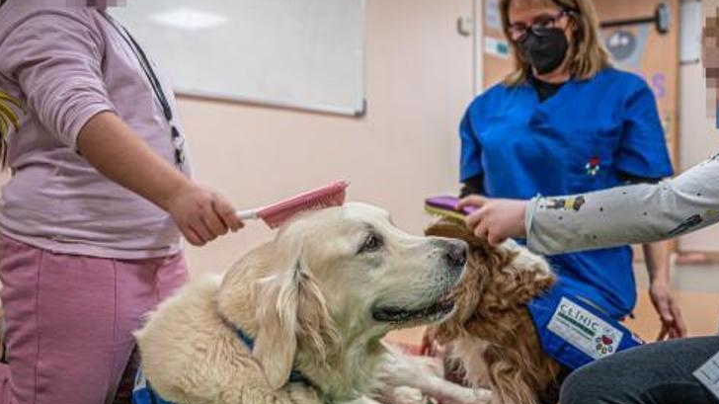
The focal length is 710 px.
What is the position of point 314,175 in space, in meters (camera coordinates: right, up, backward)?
(-0.25, 0.16, -4.20)

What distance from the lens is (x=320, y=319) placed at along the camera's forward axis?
124cm

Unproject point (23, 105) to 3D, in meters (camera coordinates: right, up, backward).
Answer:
(-0.67, 0.19, -1.51)

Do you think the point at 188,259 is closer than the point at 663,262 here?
No

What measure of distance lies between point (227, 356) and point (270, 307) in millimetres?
149

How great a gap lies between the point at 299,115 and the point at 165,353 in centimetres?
289

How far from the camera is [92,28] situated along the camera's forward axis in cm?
148

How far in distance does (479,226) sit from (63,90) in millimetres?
793

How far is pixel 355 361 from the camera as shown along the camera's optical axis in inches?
51.8

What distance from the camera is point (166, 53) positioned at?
3483mm

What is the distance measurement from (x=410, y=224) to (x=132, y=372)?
3.37 meters

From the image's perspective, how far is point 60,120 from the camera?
1316 millimetres

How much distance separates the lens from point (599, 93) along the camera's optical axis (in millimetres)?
2049

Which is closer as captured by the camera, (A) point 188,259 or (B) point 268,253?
(B) point 268,253

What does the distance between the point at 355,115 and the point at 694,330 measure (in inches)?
95.7

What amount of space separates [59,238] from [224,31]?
242 cm

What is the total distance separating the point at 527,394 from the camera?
1.62m

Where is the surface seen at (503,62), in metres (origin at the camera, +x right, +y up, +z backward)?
(1.22, 1.18, -5.86)

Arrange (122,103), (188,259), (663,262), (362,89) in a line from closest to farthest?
(122,103)
(663,262)
(188,259)
(362,89)

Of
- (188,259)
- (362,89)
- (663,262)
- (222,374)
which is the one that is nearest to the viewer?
(222,374)

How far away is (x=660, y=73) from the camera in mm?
6218

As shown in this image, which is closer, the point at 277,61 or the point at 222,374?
the point at 222,374

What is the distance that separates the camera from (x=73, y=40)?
1.42 metres
